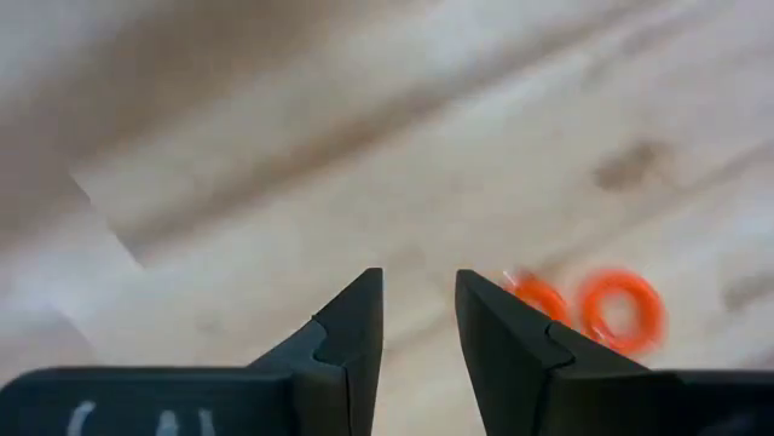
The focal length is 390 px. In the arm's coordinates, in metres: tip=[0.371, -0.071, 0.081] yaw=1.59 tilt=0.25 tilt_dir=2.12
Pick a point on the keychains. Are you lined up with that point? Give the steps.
Keychains: at (617, 308)
Spot straight below the gripper: (376, 227)
Gap right in the image ≈ 0.131 m
Gap up in the image ≈ -0.052 m
Image right, in the arm's axes = (cos(yaw), sin(yaw)) = (cos(1.59), sin(1.59)) = (-0.019, 1.000)
Image up, in the arm's axes = (-sin(yaw), cos(yaw)) = (-1.000, -0.019)
Move = gap right × image right + gap up × image up = 0.131 × (-0.019, 1.000) + (-0.052) × (-1.000, -0.019) = (0.050, 0.132) m
Target = tip + move = (0.371, -0.071) + (0.050, 0.132) = (0.421, 0.061) m
Distance to move = √(0.050² + 0.132²) = 0.141 m
Lined up (within 0.02 m)? 0.141 ≥ 0.02, so no
